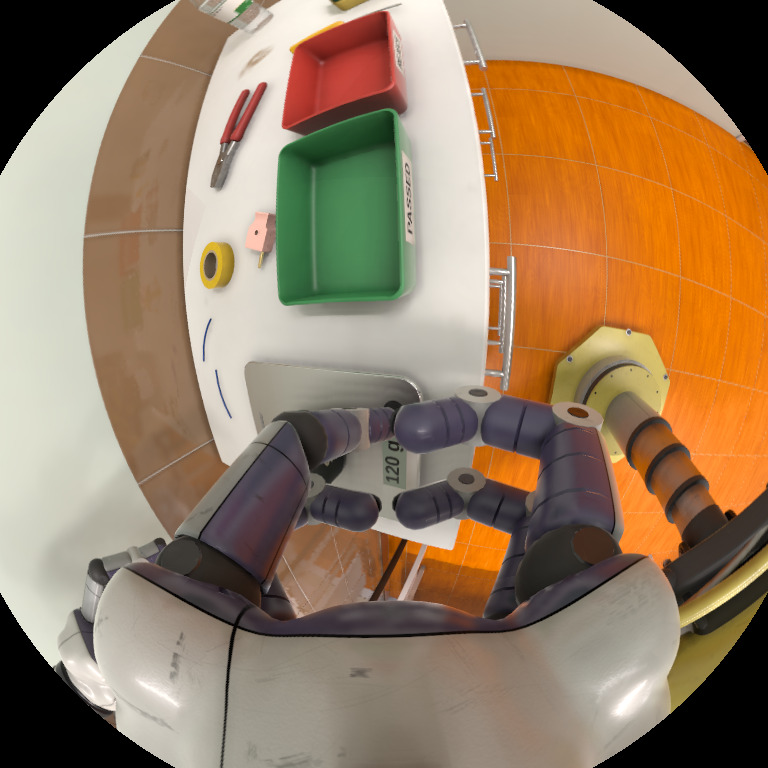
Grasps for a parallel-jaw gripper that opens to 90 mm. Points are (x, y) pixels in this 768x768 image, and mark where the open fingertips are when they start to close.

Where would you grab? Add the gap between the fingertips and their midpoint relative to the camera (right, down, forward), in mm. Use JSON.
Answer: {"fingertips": [[219, 295], [222, 235]], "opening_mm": 82, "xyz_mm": [-214, -155, 273]}

